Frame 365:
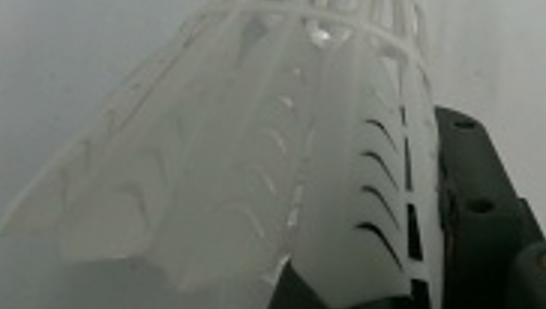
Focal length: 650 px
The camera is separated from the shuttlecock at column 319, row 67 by 84 millimeters.
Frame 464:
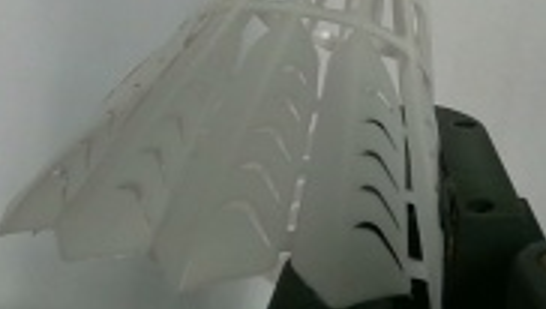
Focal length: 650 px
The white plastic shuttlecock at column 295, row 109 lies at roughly 84 millimeters from the camera.
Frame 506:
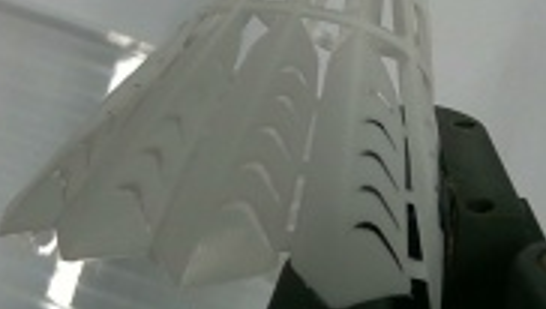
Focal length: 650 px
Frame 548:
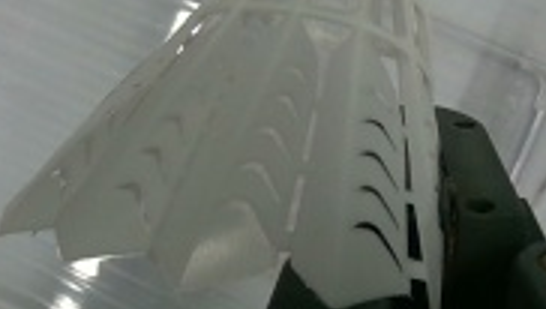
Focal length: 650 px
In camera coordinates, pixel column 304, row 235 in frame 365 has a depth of 77 millimeters.
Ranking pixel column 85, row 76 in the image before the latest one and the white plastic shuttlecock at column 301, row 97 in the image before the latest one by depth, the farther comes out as pixel column 85, row 76 in the image before the latest one.
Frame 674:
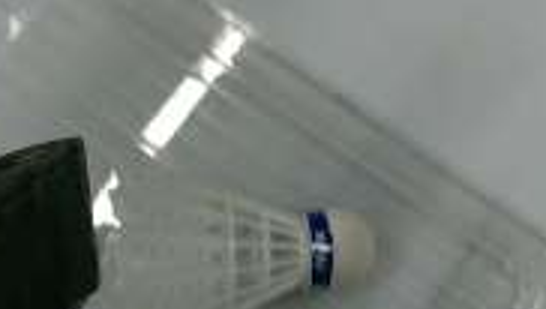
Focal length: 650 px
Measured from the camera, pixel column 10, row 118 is 248 millimeters away.
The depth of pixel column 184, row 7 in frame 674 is 244 millimeters.
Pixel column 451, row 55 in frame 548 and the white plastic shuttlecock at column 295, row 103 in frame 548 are 144 millimeters apart.
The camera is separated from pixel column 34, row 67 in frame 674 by 249 millimeters.
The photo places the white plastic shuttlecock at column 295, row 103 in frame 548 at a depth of 85 millimeters.
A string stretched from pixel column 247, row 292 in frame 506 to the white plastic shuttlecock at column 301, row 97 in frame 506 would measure 182 millimeters.
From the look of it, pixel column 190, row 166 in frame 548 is 87 millimeters from the camera.
